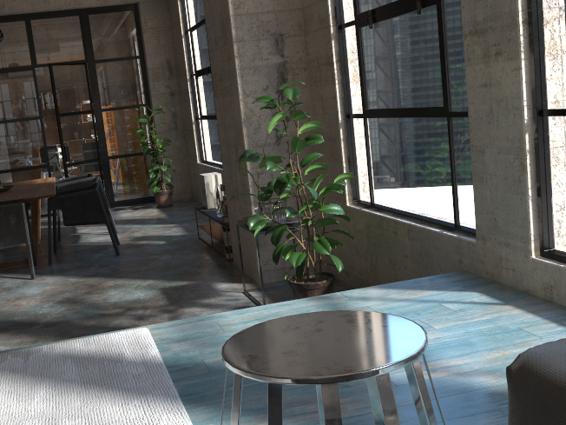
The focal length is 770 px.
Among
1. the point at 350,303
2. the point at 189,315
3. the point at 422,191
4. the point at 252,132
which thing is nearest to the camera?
the point at 350,303

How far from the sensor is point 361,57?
5206mm

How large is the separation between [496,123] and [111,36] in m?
9.33

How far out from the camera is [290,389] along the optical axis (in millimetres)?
2700

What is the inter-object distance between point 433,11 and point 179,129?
327 inches

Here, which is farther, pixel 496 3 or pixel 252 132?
pixel 252 132

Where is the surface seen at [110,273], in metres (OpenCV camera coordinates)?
(-1.63, 0.57, 7.17)

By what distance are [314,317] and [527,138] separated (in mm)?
1965

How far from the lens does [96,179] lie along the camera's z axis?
9.01 metres

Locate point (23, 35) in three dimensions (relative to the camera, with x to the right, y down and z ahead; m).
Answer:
(-3.95, -2.70, 11.53)

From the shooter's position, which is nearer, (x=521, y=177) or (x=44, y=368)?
(x=44, y=368)

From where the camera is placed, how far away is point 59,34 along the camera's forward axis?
11.7 meters

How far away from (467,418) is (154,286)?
442cm

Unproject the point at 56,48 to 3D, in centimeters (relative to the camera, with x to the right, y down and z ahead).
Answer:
(-349, -253, 1169)

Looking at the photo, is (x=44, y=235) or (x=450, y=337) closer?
(x=450, y=337)

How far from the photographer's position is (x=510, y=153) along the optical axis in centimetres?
359

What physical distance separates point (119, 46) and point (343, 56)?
23.9 ft

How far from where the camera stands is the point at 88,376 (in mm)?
3006

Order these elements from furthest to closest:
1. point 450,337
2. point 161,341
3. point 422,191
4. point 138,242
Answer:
point 138,242 → point 422,191 → point 161,341 → point 450,337

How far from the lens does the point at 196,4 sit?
1013 centimetres

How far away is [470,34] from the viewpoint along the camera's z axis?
3.76m

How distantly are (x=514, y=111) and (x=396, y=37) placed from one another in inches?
53.6

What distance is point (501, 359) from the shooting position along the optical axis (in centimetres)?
281
